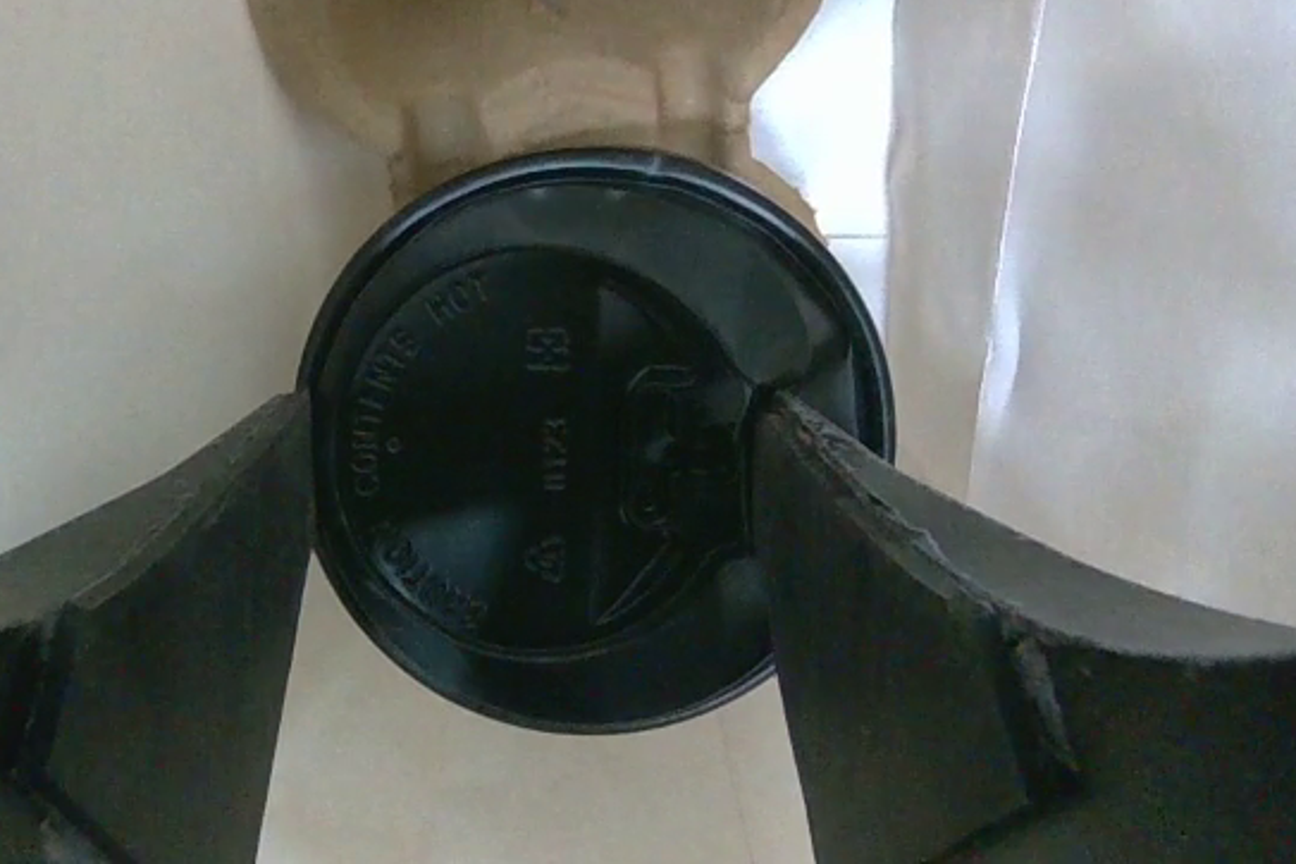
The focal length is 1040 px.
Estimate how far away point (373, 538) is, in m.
0.146
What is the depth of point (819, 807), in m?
0.111
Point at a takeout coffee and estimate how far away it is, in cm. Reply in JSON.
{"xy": [538, 316], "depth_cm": 13.6}
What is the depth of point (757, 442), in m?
0.137
